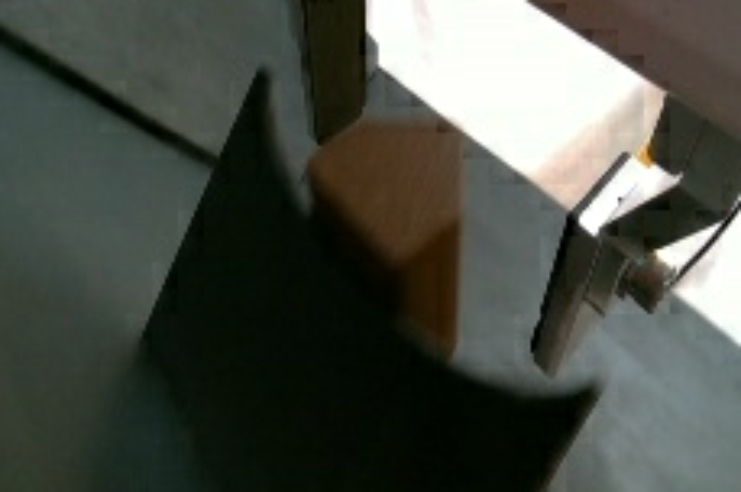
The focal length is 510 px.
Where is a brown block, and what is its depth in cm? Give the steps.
Pixel: (386, 199)
Endpoints: (326, 233), (458, 237)
Span in pixels = sqrt((458 - 326)^2 + (237 - 233)^2) = 132 px
Physical span: about 3.3 cm
Distance from the camera = focal length * physical span / span in pixels = 510 * 3.3 / 132 = 12.8 cm
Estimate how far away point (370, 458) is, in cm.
11.5
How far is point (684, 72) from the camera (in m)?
0.075
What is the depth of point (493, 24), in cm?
64.6
